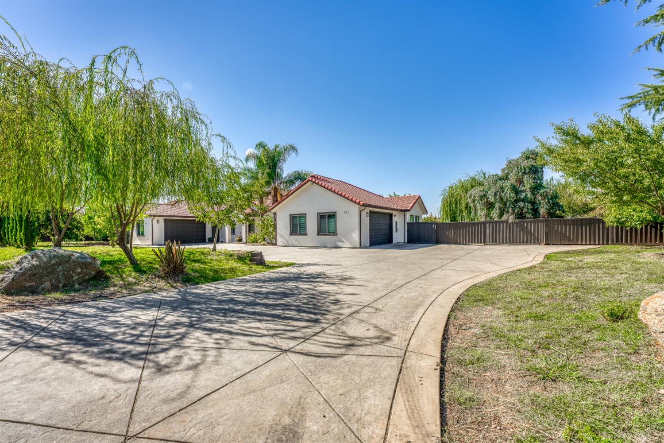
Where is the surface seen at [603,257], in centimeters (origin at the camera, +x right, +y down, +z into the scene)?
(929, 122, 1029)

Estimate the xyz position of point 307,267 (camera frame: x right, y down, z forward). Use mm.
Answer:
(-811, 1539, 10109)

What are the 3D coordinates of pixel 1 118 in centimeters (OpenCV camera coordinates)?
(-584, -182, 531)

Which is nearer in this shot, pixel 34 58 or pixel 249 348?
pixel 249 348

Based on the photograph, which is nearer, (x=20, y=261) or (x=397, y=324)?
(x=397, y=324)

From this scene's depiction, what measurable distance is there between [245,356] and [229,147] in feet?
25.0

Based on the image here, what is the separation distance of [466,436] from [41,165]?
7.79 meters

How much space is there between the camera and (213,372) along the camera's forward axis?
2.73 meters

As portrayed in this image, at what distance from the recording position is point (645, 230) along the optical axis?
16.1 m

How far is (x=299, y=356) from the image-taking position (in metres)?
3.05

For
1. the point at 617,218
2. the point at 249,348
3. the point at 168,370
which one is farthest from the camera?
the point at 617,218

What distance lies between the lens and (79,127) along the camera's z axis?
5.81m

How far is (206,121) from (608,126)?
12.9 metres

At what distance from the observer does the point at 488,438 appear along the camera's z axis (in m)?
1.81

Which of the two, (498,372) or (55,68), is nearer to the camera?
(498,372)

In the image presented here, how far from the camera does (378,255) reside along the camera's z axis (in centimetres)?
1352

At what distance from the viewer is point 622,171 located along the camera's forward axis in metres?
9.37

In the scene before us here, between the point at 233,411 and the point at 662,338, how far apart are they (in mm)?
4013

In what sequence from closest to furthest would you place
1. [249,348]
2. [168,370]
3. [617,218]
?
[168,370], [249,348], [617,218]

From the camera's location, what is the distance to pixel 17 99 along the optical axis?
17.5 feet

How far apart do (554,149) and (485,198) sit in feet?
37.4

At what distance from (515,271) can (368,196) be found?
1497cm

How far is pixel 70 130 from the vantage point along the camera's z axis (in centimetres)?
570
